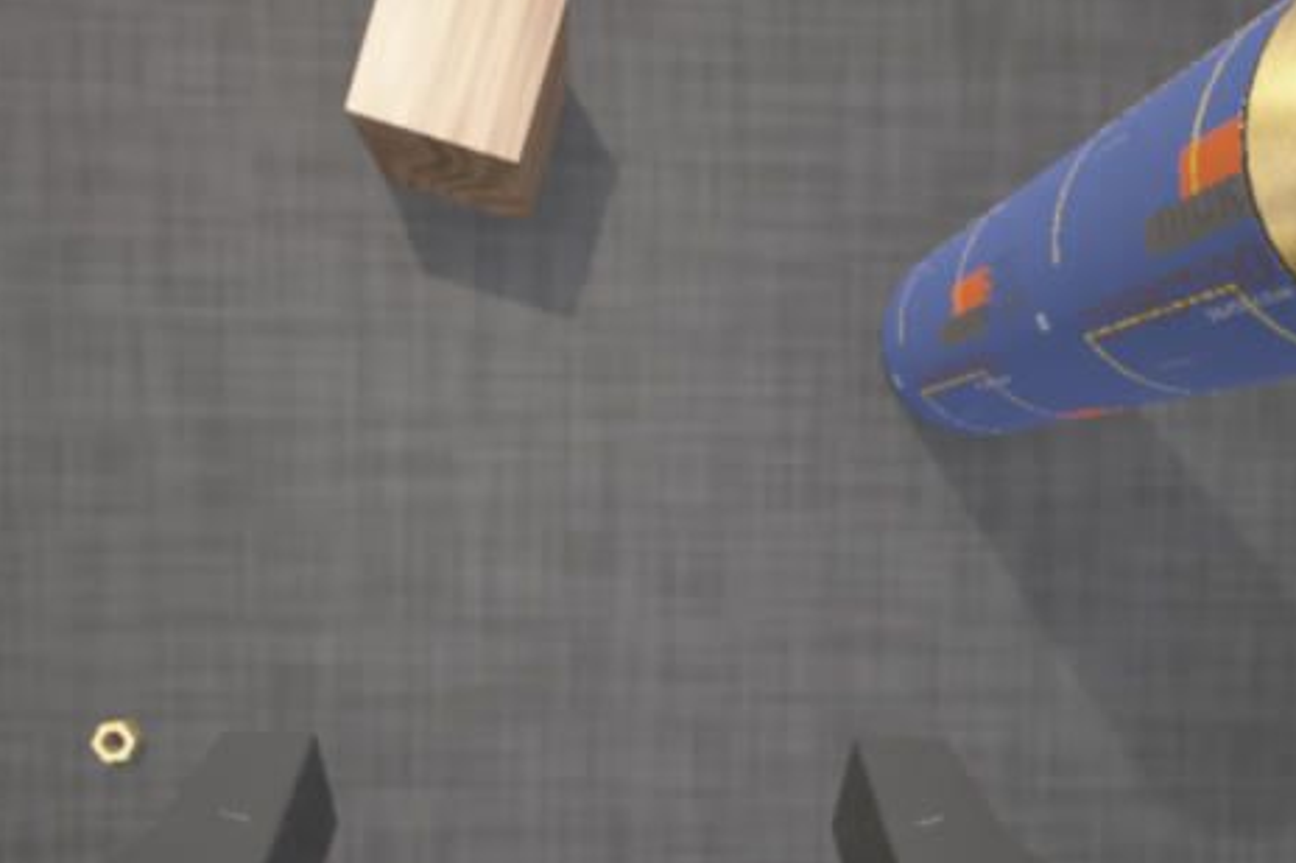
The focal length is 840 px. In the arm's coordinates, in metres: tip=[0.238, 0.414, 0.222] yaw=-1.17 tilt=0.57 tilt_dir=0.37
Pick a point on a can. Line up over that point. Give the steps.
Can: pixel (1138, 255)
Where the gripper would land: (578, 614)
Gap right in the image ≈ 0.083 m
Gap up in the image ≈ 0.069 m
Image right, in the arm's axes = (cos(yaw), sin(yaw)) = (cos(-1.17), sin(-1.17)) = (0.390, -0.921)
Image up, in the arm's axes = (-sin(yaw), cos(yaw)) = (0.921, 0.390)
Move = gap right × image right + gap up × image up = 0.083 × (0.390, -0.921) + 0.069 × (0.921, 0.390) = (0.096, -0.050) m
Goal = tip + move = (0.238, 0.414) + (0.096, -0.050) = (0.334, 0.364) m
Length of the move = √(0.096² + (-0.050)²) = 0.108 m
Lined up already (within 0.02 m)? 0.108 ≥ 0.02, so no
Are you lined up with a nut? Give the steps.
Nut: pixel (110, 747)
Where the gripper would land: (578, 614)
Gap right in the image ≈ -0.128 m
Gap up in the image ≈ -0.037 m
Image right, in the arm's axes = (cos(yaw), sin(yaw)) = (cos(-1.17), sin(-1.17)) = (0.390, -0.921)
Image up, in the arm's axes = (-sin(yaw), cos(yaw)) = (0.921, 0.390)
Move = gap right × image right + gap up × image up = -0.128 × (0.390, -0.921) + (-0.037) × (0.921, 0.390) = (-0.084, 0.103) m
Goal = tip + move = (0.238, 0.414) + (-0.084, 0.103) = (0.154, 0.517) m
Length of the move = √((-0.084)² + 0.103²) = 0.133 m
Lined up (within 0.02 m)? 0.133 ≥ 0.02, so no
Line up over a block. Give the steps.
Block: pixel (465, 93)
Where the gripper would land: (578, 614)
Gap right in the image ≈ -0.028 m
Gap up in the image ≈ 0.123 m
Image right, in the arm's axes = (cos(yaw), sin(yaw)) = (cos(-1.17), sin(-1.17)) = (0.390, -0.921)
Image up, in the arm's axes = (-sin(yaw), cos(yaw)) = (0.921, 0.390)
Move = gap right × image right + gap up × image up = -0.028 × (0.390, -0.921) + 0.123 × (0.921, 0.390) = (0.102, 0.074) m
Goal = tip + move = (0.238, 0.414) + (0.102, 0.074) = (0.340, 0.488) m
Length of the move = √(0.102² + 0.074²) = 0.126 m
Lined up already (within 0.02 m)? 0.126 ≥ 0.02, so no
